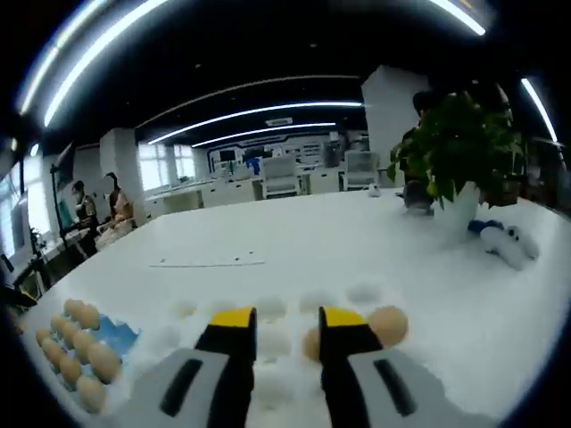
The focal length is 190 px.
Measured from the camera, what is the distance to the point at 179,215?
862mm

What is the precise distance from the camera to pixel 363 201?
2.238 feet

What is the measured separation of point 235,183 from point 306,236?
2.216 metres

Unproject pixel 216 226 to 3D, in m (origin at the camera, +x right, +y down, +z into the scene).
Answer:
(-0.242, 0.018, 0.603)

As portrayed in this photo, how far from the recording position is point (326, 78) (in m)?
3.009

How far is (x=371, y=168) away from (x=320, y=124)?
3562mm

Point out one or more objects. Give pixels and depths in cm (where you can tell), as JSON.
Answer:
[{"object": "blue tray", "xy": [119, 333]}, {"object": "white tray", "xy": [267, 334]}, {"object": "long white strip", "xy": [207, 260], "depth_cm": 36.5}, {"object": "potted plant", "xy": [454, 147]}]

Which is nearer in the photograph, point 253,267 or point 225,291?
point 225,291

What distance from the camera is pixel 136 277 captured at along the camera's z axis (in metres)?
0.301

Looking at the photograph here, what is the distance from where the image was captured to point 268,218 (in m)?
0.614

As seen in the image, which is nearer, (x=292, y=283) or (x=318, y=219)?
(x=292, y=283)

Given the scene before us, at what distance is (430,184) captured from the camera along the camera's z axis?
12.30 inches

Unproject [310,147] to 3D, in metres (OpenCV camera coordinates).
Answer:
(0.648, -2.154, 5.186)

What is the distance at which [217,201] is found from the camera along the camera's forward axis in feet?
8.226

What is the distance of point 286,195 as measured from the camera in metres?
2.440

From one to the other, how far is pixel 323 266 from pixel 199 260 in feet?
0.848

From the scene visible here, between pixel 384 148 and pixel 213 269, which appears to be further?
pixel 384 148

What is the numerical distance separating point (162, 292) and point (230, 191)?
7.683 feet
